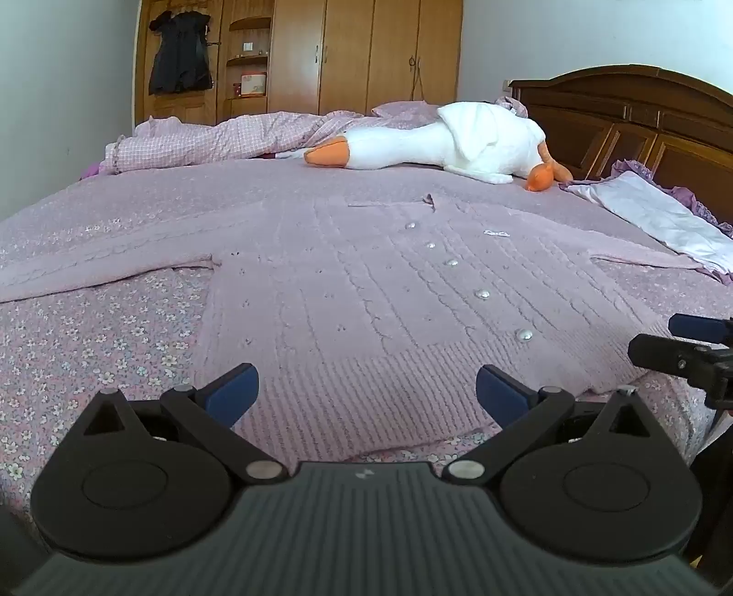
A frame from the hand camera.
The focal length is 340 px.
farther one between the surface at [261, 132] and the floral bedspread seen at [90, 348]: surface at [261, 132]
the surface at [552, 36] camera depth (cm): 146.7
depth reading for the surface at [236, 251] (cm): 36.2
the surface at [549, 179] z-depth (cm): 92.9
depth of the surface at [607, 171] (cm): 117.3
